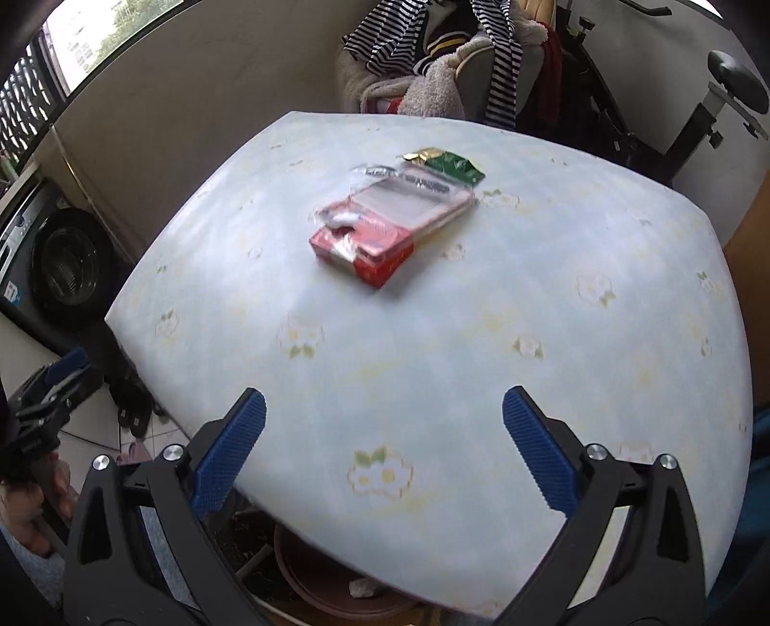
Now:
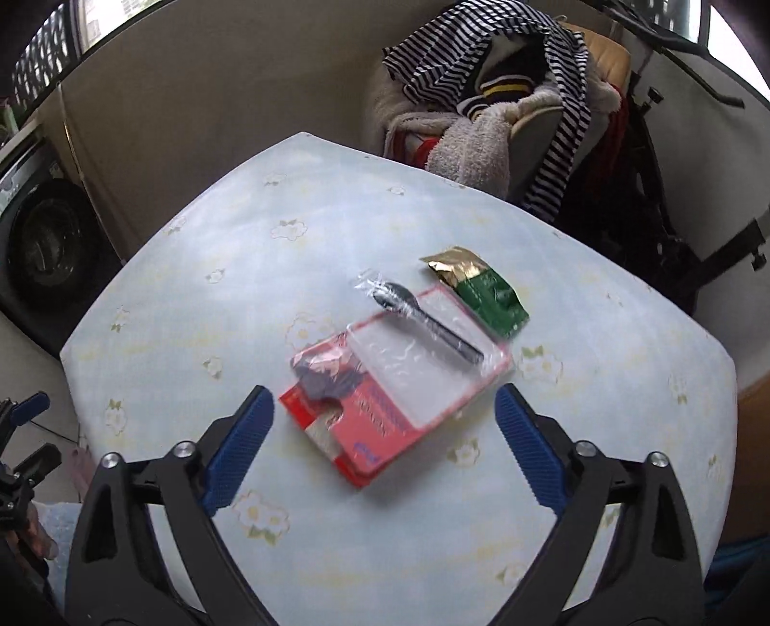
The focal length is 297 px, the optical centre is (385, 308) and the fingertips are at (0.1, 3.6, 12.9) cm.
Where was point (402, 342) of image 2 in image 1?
[391, 193]
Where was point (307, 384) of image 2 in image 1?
[330, 223]
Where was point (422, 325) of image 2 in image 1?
[404, 183]
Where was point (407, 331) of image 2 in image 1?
[394, 188]
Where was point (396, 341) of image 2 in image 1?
[387, 193]
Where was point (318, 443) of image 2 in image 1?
[341, 253]
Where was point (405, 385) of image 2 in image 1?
[396, 211]
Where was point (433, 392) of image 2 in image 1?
[417, 211]
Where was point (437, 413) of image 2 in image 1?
[421, 220]
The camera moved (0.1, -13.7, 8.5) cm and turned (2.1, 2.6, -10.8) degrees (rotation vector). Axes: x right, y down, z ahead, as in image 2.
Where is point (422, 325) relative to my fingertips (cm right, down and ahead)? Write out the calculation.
In image 1: (404, 183)
Lens distortion: too large to triangulate
Estimated depth ≈ 22.8 cm
Right of the camera = (x − centre x) × depth / focal length = (422 − 385) × 22.8 / 297 = 2.8 cm
Down from the camera = (y − centre y) × depth / focal length = (325 − 308) × 22.8 / 297 = 1.3 cm
From the fingertips = (right, down, depth) − fingertips = (2.8, 1.3, 22.8) − (0.1, 3.6, 12.9) = (2.7, -2.3, 9.9) cm
Is that point where the fingertips would close? no
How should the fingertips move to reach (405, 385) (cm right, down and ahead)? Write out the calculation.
In image 1: (396, 211)
Lens distortion: small
Corrected for the turn = (396, 211) rotated by (-2.1, -2.6, 10.8) degrees = (399, 225)
Parallax in y = 225 − 385 = -160 px
Pixels from centre = 225 − 308 = -83 px
Depth = (focal length × move down − pixels from centre × move ahead) / parallax = (297 × (-13.7) − (-83) × 8.5) / (-160) = (-4068.9 − (-705.5)) / (-160) = -3363.4 / (-160) = 21.0 cm
Right of the camera ≈ 1.5 cm
Down from the camera ≈ 5.6 cm
From the fingertips = (right, down, depth) − fingertips = (1.5, 5.6, 21.0) − (0.1, 3.6, 12.9) = (1.4, 2.0, 8.1) cm
Is that point where the fingertips would close? no
